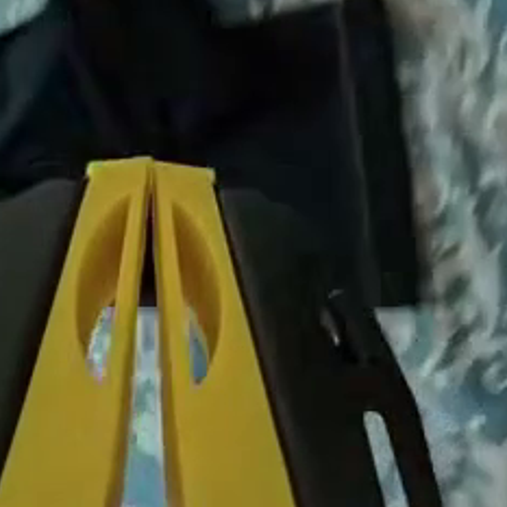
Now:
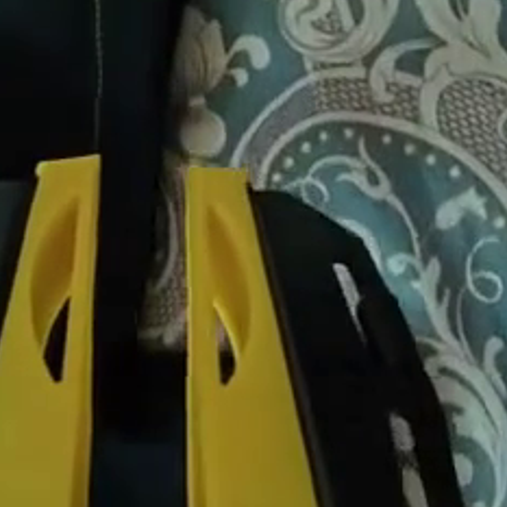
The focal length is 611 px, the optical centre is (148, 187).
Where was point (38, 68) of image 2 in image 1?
[278, 54]
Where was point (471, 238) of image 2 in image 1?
[495, 195]
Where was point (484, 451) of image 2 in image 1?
[483, 307]
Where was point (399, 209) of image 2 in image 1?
[462, 172]
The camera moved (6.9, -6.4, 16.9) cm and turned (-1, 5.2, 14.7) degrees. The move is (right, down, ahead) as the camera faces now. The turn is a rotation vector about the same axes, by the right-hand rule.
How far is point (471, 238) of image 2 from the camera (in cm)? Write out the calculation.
Same point in image 1: (495, 195)
Lens distortion: too large to triangulate
Depth by eye ~ 17.1 cm
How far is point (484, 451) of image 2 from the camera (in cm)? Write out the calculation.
Same point in image 1: (483, 307)
Lens distortion: too large to triangulate
Depth by eye ~ 16.0 cm
